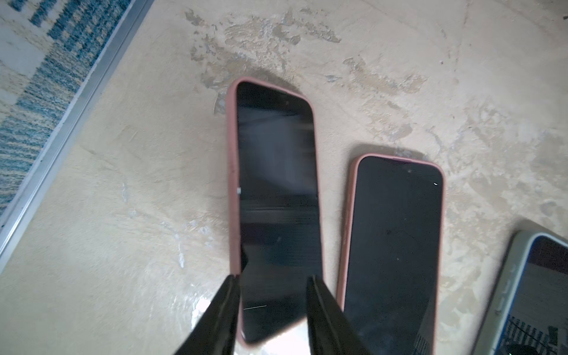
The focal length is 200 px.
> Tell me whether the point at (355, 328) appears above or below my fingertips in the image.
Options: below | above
below
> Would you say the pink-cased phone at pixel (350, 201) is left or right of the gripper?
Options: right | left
right
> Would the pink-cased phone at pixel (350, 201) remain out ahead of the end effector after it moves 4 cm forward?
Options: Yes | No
Yes
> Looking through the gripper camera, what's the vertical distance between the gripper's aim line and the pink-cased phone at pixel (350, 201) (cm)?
Up 0.3 cm.
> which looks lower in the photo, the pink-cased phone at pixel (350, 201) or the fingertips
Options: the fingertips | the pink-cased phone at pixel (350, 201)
the fingertips
